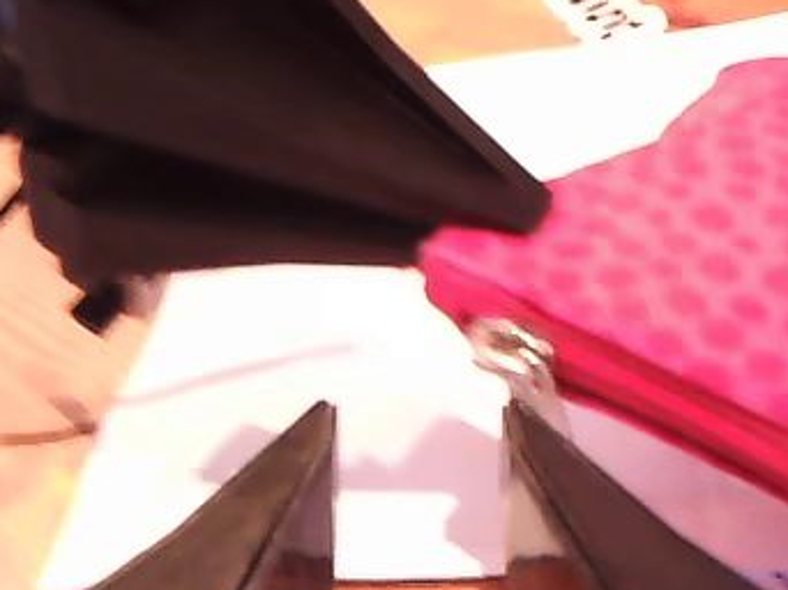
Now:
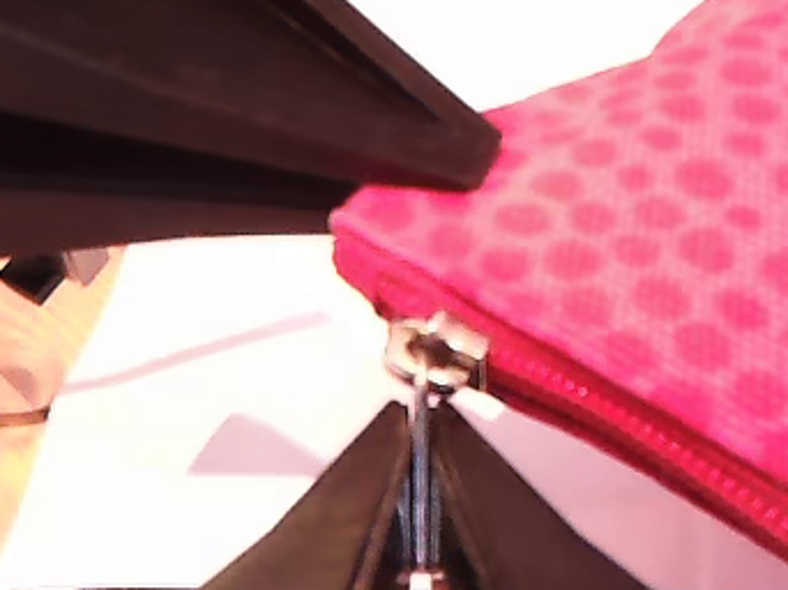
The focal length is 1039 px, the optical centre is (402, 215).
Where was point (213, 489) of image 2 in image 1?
hidden
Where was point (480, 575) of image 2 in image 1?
on the gripper
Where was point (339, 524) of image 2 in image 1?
on the gripper
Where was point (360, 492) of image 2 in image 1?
on the gripper
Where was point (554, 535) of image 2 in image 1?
on the gripper
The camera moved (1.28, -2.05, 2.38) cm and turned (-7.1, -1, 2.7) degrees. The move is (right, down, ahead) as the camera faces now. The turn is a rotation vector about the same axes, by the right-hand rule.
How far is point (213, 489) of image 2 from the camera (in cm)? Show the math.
In image 1: hidden, so can't triangulate
Depth ~ 21.9 cm
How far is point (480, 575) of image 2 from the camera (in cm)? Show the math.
In image 1: it moves with the camera, so can't triangulate
Depth ~ 9.0 cm
